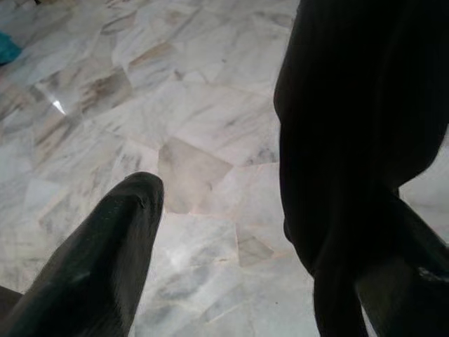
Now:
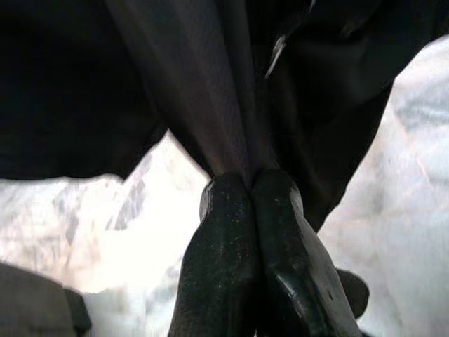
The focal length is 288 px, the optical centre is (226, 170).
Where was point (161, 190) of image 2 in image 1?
hidden
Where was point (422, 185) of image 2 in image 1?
hidden
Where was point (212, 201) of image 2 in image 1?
on the gripper
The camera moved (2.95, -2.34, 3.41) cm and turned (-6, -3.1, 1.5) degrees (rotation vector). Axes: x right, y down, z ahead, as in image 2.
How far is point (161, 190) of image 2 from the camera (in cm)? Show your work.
Same point in image 1: hidden, so can't triangulate
Estimated depth ≈ 94.3 cm
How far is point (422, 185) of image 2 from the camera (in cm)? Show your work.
Same point in image 1: hidden, so can't triangulate
Estimated depth ≈ 65.2 cm
